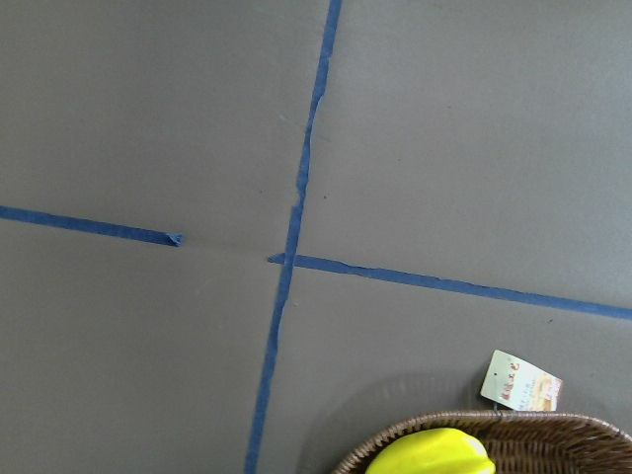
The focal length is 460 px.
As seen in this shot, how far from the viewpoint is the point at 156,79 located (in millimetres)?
376

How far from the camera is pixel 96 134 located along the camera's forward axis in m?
0.369

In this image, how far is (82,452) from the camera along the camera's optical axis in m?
0.363

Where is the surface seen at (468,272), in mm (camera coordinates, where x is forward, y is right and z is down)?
(402, 133, 32)

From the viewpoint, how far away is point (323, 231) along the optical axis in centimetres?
38.8

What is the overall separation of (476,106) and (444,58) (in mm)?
50

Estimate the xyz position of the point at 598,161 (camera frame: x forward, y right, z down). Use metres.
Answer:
(0.419, 0.259, -0.068)

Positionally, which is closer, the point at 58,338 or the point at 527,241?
the point at 58,338

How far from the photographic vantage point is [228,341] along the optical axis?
0.378 m

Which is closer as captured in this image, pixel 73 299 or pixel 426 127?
pixel 73 299

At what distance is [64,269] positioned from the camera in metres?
0.364

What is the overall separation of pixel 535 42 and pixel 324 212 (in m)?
0.249

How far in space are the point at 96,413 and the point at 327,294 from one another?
20.8 centimetres

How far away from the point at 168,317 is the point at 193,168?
0.124m

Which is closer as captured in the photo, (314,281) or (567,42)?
(314,281)

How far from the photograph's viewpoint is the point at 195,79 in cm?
37.9

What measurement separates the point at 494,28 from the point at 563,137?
117mm

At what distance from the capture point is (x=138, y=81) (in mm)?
374

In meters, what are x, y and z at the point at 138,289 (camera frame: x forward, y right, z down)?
(0.371, -0.145, 0.044)

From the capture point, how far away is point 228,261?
37.9cm

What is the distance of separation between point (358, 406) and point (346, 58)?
298 mm
